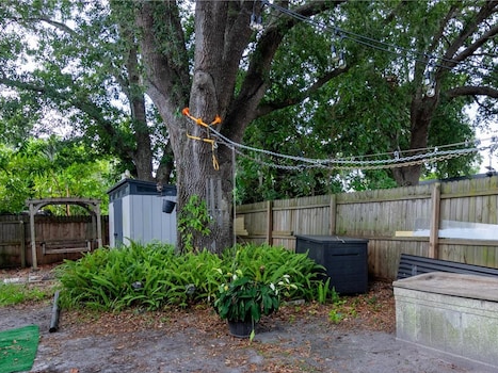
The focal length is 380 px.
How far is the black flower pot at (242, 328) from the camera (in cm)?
383.8
